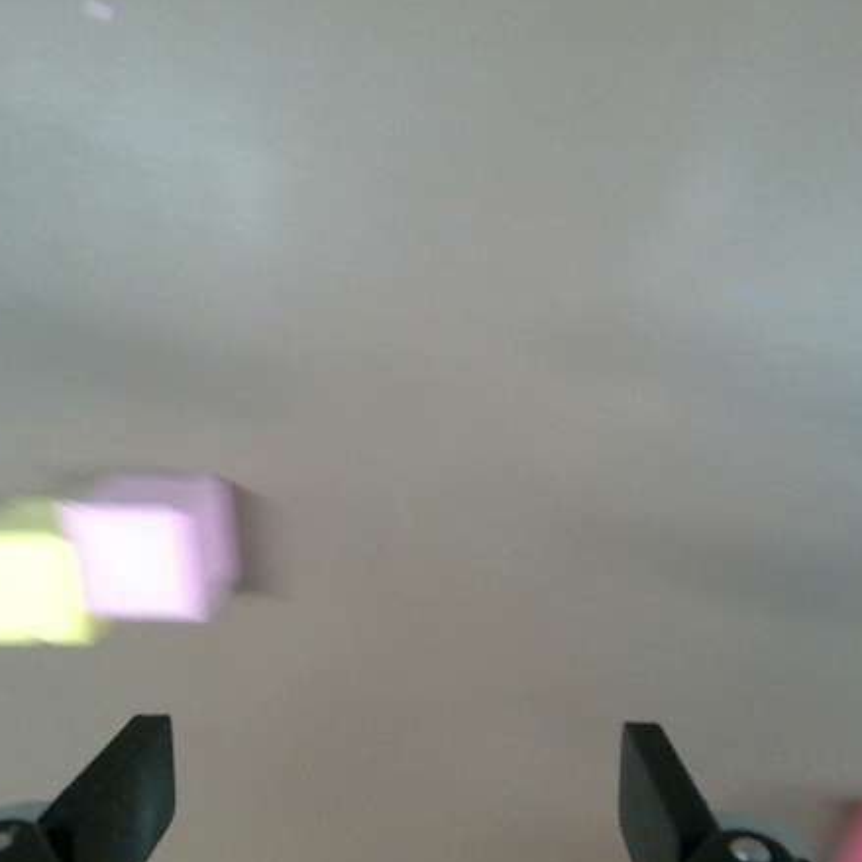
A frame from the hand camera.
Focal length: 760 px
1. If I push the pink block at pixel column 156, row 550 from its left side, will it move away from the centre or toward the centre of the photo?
toward the centre
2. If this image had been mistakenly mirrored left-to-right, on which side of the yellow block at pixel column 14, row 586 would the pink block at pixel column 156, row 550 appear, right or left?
left
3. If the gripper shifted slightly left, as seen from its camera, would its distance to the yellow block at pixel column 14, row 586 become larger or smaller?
smaller
